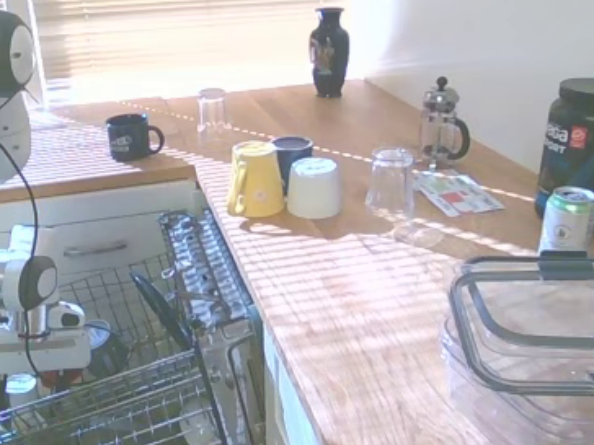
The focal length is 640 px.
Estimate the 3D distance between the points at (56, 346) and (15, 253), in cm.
21.0
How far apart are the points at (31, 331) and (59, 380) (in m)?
0.119
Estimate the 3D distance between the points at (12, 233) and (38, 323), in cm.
15.6
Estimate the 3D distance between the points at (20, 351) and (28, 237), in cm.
20.5
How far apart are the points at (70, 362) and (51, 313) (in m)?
0.105
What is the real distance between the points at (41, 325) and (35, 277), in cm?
13.5
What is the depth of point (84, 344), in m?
1.117
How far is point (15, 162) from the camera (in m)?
0.879
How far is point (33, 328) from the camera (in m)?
1.062
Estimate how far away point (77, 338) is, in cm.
111.4
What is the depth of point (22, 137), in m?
0.874
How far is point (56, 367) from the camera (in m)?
1.116
